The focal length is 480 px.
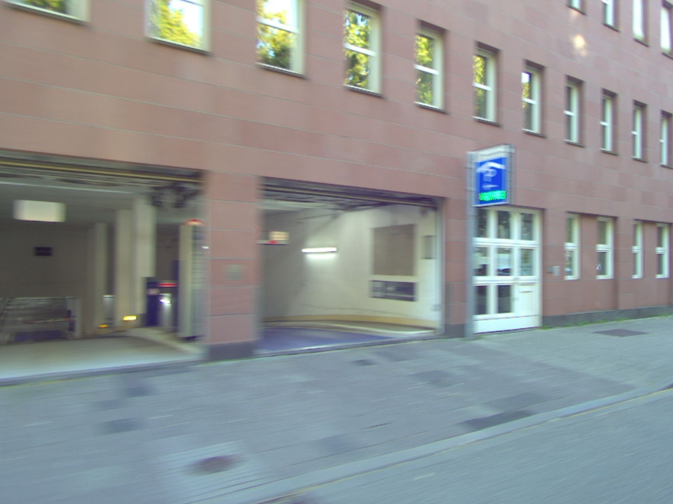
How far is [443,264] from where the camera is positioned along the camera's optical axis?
8.90 metres

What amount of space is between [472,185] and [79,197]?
984 centimetres

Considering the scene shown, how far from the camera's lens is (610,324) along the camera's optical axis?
34.8 ft

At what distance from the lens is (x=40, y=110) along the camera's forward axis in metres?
5.42

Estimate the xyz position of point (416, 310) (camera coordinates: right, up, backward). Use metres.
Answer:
(1.64, -1.14, -9.72)

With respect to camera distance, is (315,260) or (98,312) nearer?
(315,260)

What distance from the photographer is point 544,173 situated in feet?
34.4

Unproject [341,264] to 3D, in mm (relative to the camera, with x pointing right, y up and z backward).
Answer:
(143, -290, -12051)

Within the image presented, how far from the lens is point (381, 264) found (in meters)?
10.7

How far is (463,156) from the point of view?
9142mm

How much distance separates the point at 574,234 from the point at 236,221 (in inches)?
336

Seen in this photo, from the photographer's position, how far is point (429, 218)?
9428 millimetres

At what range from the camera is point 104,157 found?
5.85 m

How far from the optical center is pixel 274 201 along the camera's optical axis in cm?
1304

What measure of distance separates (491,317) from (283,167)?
544cm

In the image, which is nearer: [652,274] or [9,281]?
[652,274]

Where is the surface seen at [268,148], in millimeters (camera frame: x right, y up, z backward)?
(-979, 1429, -6904)

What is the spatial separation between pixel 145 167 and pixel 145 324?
4381mm

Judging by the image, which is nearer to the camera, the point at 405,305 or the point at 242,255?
the point at 242,255

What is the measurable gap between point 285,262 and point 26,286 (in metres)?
15.8

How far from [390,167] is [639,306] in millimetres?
8910

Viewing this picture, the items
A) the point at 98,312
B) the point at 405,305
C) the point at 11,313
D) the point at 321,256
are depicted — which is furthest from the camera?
the point at 11,313

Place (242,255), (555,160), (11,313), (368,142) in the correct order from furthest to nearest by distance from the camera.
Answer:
(11,313)
(555,160)
(368,142)
(242,255)
